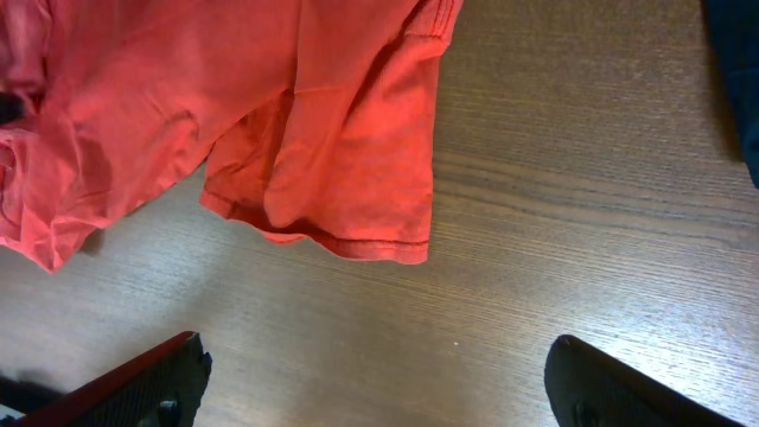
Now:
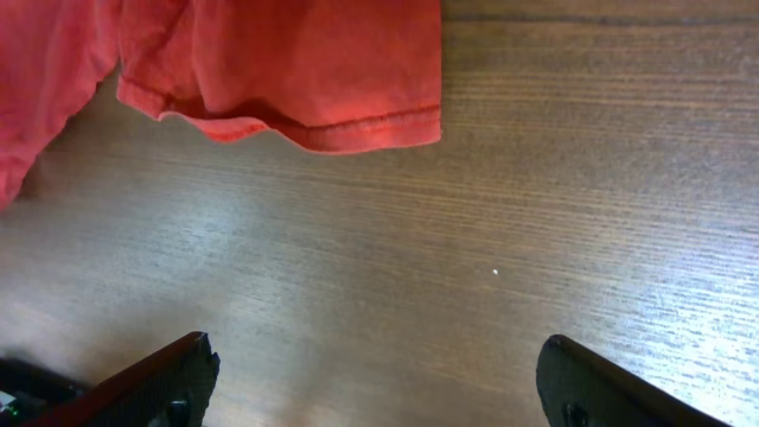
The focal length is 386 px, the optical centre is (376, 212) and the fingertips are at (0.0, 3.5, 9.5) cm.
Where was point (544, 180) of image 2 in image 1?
[489, 291]
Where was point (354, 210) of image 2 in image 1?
[363, 294]
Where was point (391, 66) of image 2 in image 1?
[399, 212]
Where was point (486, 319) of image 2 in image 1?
[448, 373]
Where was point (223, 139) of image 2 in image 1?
[278, 242]
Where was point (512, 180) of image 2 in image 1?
[469, 289]
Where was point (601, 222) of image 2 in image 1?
[521, 319]
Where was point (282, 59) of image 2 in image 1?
[326, 195]
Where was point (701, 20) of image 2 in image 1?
[574, 219]
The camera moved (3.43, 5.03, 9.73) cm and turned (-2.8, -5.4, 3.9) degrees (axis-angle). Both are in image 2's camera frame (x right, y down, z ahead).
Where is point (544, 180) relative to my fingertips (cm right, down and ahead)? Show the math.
In image 1: (489, 291)
Lens distortion: small
With the camera's turn undone = (489, 291) rotated by (2.8, 5.4, -3.9) degrees = (533, 265)
Disparity in y = 265 - 180 = 85 px
Pixels from centre = 265 - 212 = 53 px
Depth = (focal length × move down - pixels from centre × move ahead) / disparity = (386 × 5.03 - 53 × 9.73) / 85 = (1941.58 - 515.69) / 85 = 1425.89 / 85 = 16.8 cm
Right of the camera = (x - centre x) × depth / focal length = (544 - 376) × 16.8 / 386 = 7.3 cm
Down from the camera = (y - centre y) × depth / focal length = (180 - 212) × 16.8 / 386 = -1.4 cm
Offset = (right, down, depth) - fingertips = (7.3, -1.4, 16.8) - (0.0, 3.5, 9.5) = (7.3, -4.9, 7.3) cm
Between the fingers? no
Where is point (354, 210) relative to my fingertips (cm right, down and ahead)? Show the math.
In image 1: (363, 294)
Lens distortion: small
With the camera's turn undone = (363, 294) rotated by (2.8, 5.4, -3.9) degrees = (404, 274)
Disparity in y = 274 - 210 = 64 px
Pixels from centre = 274 - 212 = 62 px
Depth = (focal length × move down - pixels from centre × move ahead) / disparity = (386 × 5.03 - 62 × 9.73) / 64 = (1941.58 - 603.26) / 64 = 1338.32 / 64 = 20.9 cm
Right of the camera = (x - centre x) × depth / focal length = (354 - 376) × 20.9 / 386 = -1.2 cm
Down from the camera = (y - centre y) × depth / focal length = (210 - 212) × 20.9 / 386 = -0.1 cm
Offset = (right, down, depth) - fingertips = (-1.2, -0.1, 20.9) - (0.0, 3.5, 9.5) = (-1.2, -3.6, 11.4) cm
Between the fingers? no
